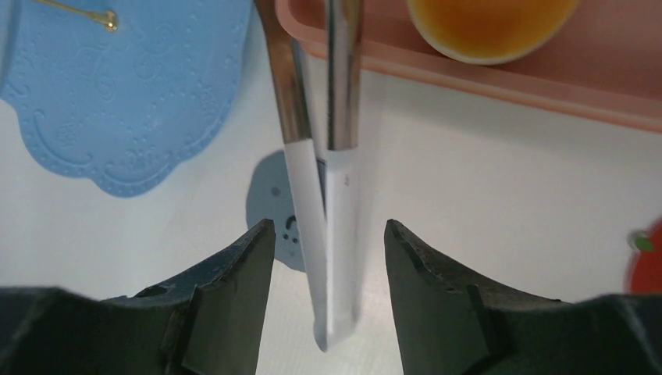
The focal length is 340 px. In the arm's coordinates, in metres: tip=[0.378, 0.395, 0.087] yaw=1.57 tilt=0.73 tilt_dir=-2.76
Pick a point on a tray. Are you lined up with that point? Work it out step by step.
Tray: pixel (589, 77)
Going straight down, the gripper lands at: (358, 198)
Error right in the picture ≈ 0.109 m
Error up in the picture ≈ 0.065 m
Picture right, in the arm's axes = (cos(yaw), sin(yaw)) = (cos(1.57), sin(1.57)) = (0.001, 1.000)
Picture up, in the arm's axes = (-sin(yaw), cos(yaw)) = (-1.000, 0.001)
Move = error right × picture right + error up × picture up = 0.109 × (0.001, 1.000) + 0.065 × (-1.000, 0.001) = (-0.065, 0.109) m
Goal = tip + move = (0.378, 0.395) + (-0.065, 0.109) = (0.313, 0.504) m
Distance to move = √((-0.065)² + 0.109²) = 0.127 m
Lined up (within 0.02 m)? 0.127 ≥ 0.02, so no
